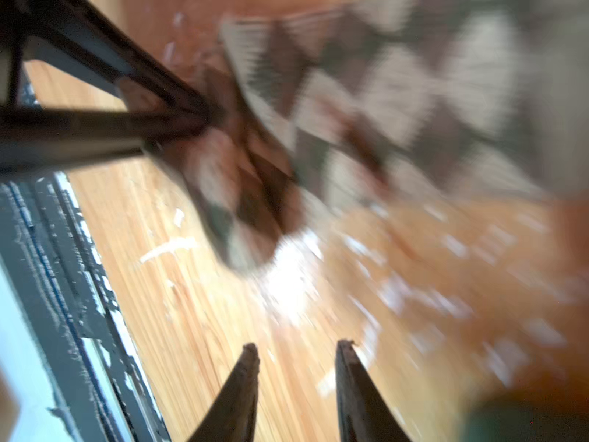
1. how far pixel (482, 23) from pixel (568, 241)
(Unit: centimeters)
roughly 9 cm
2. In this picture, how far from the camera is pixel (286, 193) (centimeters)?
roughly 13 cm
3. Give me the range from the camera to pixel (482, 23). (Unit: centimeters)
roughly 9 cm
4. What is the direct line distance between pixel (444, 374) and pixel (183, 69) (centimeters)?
roughly 20 cm
